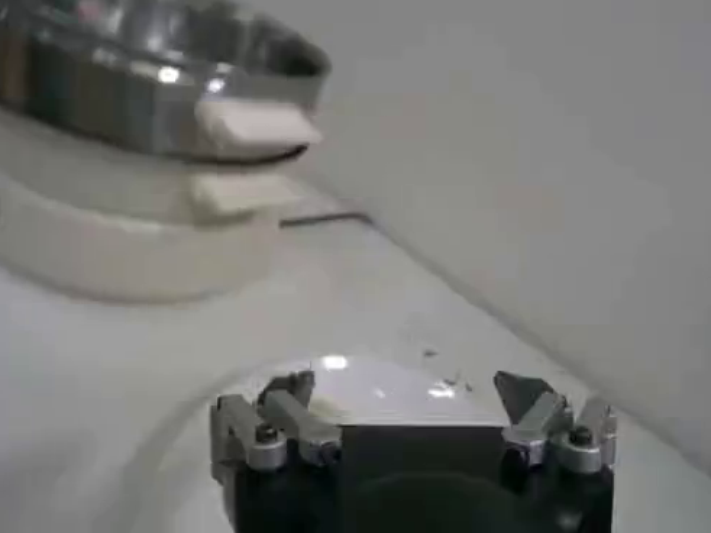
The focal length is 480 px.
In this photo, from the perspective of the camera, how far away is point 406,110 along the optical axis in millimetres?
659

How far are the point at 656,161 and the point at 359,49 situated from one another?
0.427 meters

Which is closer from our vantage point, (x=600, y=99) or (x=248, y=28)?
(x=600, y=99)

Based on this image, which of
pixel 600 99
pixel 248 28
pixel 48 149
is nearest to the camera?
pixel 48 149

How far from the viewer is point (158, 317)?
15.88 inches

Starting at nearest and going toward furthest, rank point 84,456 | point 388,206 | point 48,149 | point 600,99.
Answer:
point 84,456 < point 48,149 < point 600,99 < point 388,206

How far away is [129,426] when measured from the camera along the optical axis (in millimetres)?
324

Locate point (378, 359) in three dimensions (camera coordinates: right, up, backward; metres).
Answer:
(0.021, -0.081, -0.417)

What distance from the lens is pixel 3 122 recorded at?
357mm

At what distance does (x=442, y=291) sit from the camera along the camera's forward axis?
0.574 meters

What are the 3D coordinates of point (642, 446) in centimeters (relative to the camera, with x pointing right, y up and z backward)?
(30.3, -19.0, -48.1)

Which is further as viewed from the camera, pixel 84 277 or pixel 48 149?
pixel 84 277

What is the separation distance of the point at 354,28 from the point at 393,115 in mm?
139

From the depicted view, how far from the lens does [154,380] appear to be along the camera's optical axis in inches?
14.05

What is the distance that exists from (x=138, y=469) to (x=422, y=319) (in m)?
0.309

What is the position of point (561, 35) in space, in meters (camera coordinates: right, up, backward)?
(0.217, 0.244, -0.495)

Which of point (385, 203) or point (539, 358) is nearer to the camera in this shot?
point (539, 358)

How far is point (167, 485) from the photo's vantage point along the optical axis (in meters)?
0.276

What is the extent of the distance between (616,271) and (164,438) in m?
0.467

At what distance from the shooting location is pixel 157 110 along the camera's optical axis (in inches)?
13.45

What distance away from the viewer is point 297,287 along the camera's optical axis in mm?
492

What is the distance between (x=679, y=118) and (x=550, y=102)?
131 millimetres

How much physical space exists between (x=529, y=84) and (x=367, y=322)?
323 millimetres
